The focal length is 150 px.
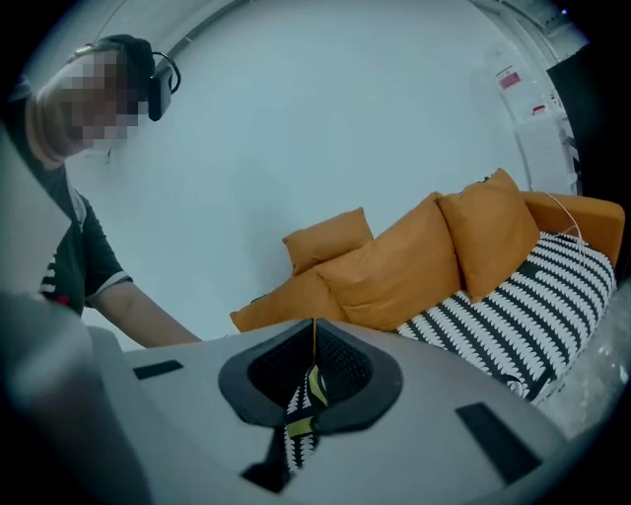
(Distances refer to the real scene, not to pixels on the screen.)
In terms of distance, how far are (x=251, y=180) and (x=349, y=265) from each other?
1.739 ft

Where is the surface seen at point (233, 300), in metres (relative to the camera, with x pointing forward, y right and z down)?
(0.753, -0.477, 0.287)

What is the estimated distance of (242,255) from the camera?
675mm

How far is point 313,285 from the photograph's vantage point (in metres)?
0.537

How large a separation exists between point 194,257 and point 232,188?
0.470 m

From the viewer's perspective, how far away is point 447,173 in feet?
1.547

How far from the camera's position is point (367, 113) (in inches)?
17.95

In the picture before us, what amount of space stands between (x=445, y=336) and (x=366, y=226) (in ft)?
1.457

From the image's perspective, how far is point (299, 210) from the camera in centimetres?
59.2

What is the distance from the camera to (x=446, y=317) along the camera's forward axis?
36.8 cm

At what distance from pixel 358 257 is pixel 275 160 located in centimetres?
50.3

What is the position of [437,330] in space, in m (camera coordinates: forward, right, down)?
(0.356, 0.371, 0.253)

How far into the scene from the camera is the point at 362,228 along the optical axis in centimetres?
51.7

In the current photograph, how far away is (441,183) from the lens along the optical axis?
488 millimetres

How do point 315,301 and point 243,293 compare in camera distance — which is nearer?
point 315,301

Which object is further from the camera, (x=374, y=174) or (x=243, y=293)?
(x=243, y=293)

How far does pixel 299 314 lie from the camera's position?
0.527m

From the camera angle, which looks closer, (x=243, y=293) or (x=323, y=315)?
(x=323, y=315)

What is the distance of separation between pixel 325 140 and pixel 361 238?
0.405 meters

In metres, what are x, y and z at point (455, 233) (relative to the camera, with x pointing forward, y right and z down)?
(0.355, 0.419, -0.049)

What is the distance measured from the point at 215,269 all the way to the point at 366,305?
0.765 m
